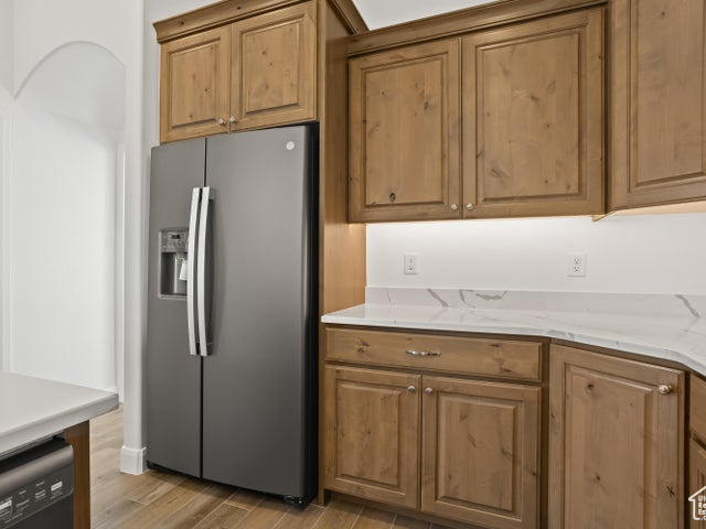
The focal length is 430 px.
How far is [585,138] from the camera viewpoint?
190cm

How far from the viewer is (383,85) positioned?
7.17ft

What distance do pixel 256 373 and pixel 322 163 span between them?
102 cm

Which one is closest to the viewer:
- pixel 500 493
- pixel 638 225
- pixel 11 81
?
pixel 500 493

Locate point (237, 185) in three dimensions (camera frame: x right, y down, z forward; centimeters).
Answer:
(-55, -38, 203)

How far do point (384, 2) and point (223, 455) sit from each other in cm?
260

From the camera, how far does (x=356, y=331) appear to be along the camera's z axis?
1924 millimetres

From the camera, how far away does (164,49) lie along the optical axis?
2.32 m

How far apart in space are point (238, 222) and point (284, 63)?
0.79 meters

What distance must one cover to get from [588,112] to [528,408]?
126cm

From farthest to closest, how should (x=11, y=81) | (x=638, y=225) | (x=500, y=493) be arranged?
1. (x=11, y=81)
2. (x=638, y=225)
3. (x=500, y=493)

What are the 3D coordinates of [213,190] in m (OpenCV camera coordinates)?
(-0.68, -0.36, 2.07)

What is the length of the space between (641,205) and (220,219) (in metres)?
1.77

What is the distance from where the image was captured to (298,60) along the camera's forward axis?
2012mm

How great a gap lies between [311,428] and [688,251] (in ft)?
6.06

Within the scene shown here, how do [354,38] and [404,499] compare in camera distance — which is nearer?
[404,499]

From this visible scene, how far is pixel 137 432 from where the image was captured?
233 centimetres

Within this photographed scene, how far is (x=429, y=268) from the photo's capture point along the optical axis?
2.39 metres

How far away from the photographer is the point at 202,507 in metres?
1.99

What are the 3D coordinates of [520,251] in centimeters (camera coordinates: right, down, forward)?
(85, -7, 223)

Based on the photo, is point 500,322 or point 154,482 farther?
point 154,482

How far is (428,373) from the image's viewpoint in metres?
1.81

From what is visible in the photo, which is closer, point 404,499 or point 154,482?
point 404,499
